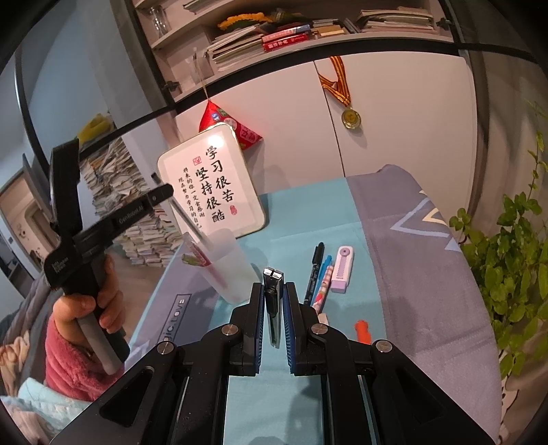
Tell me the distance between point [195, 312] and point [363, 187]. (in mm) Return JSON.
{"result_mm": 429}

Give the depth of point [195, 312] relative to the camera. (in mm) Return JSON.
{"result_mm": 328}

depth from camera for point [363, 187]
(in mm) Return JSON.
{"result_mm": 437}

